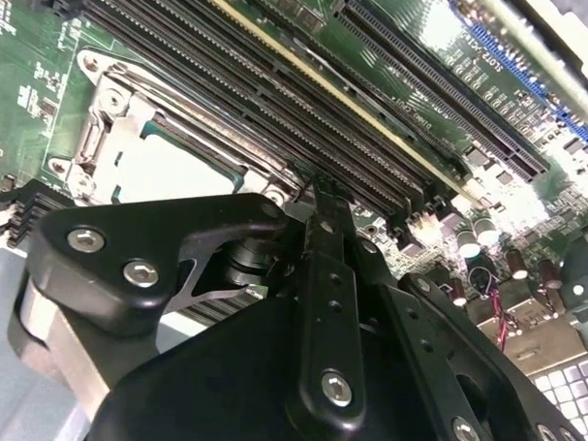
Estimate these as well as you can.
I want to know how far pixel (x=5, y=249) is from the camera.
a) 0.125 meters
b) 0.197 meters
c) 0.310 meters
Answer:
b
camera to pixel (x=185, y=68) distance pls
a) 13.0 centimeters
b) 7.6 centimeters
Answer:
a
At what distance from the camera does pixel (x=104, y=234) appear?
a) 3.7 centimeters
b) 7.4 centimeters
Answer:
b
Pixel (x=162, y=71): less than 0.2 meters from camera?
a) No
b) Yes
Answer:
b
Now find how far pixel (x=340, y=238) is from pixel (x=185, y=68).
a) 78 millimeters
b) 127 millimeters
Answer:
a
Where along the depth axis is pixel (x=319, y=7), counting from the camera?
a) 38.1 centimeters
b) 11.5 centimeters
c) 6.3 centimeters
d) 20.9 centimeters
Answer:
b
